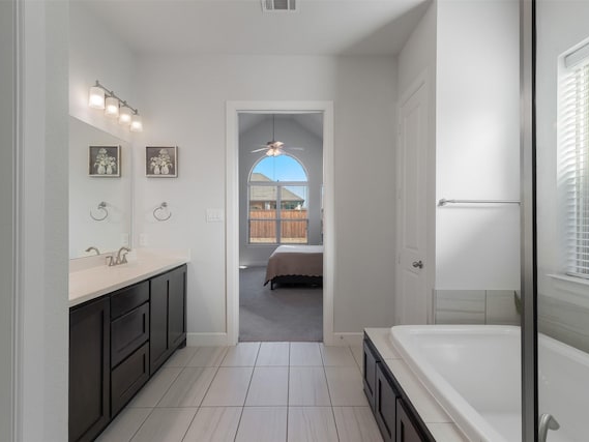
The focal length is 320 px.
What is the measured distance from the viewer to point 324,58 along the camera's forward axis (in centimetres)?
290

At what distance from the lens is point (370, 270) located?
115 inches

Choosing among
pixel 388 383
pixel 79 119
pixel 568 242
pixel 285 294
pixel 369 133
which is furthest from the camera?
pixel 285 294

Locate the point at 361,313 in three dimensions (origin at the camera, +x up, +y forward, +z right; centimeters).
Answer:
(-86, 292, 63)

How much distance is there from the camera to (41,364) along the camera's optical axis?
660 millimetres

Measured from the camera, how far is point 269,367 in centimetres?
250

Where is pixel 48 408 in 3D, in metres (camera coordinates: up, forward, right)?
(-0.40, 0.69, -0.53)

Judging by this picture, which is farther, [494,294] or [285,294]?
[285,294]

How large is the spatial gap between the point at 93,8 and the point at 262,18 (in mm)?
1217

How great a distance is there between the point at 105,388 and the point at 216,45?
2.66 metres

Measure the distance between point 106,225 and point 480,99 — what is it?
9.39 feet

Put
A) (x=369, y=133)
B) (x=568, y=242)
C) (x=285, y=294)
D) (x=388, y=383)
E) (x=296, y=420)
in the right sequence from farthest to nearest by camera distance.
(x=285, y=294)
(x=369, y=133)
(x=296, y=420)
(x=388, y=383)
(x=568, y=242)

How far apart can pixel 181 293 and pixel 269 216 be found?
5.16m

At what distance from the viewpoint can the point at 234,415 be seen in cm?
189

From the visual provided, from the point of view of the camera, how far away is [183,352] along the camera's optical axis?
2811 millimetres

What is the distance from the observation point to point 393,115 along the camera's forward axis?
2.88 meters

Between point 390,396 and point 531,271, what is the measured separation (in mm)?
1149

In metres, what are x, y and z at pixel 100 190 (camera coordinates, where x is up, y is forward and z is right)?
(0.23, 2.47, -1.48)

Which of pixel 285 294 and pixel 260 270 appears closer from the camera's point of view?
pixel 285 294

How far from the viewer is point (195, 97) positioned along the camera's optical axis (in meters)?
2.94

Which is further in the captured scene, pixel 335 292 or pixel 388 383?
pixel 335 292

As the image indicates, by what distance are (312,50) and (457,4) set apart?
3.92 feet

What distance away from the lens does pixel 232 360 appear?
8.67 ft
